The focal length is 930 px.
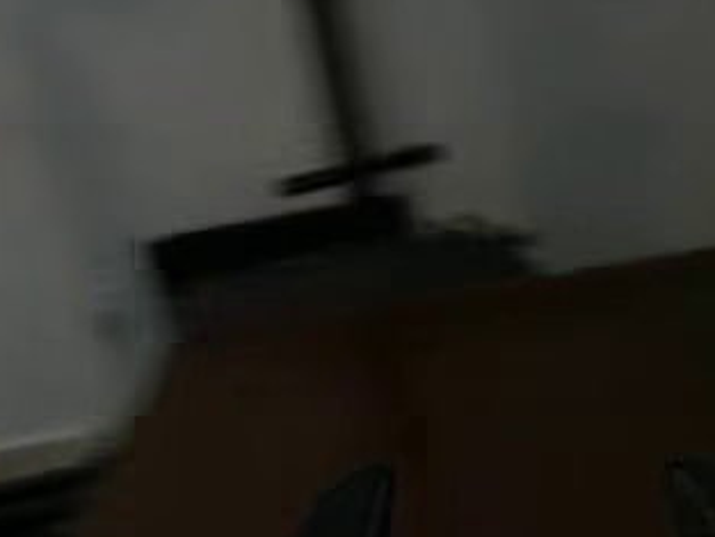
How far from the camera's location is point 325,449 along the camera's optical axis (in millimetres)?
456

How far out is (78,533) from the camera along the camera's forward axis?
432 millimetres

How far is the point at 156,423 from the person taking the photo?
0.519 meters

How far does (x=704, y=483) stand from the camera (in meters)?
0.096

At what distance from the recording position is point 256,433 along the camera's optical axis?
486 mm

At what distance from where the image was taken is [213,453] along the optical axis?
47.6 cm

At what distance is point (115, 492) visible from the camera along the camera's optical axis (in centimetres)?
46.0

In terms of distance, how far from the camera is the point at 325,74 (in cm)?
123.9

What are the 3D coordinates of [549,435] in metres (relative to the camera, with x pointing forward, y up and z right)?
(0.420, -0.077, 0.089)

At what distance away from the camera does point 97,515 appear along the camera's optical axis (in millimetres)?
443
